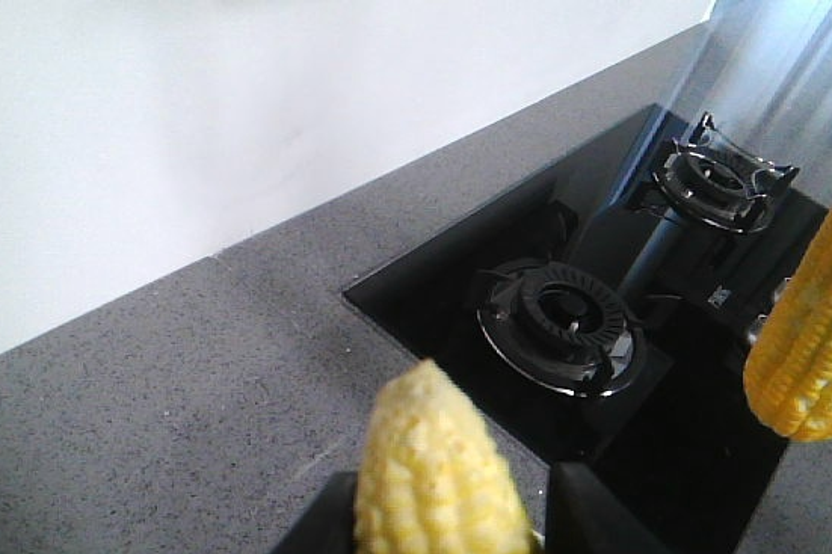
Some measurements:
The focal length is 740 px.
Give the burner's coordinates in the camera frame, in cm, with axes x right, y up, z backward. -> (9.8, -0.3, -70.1)
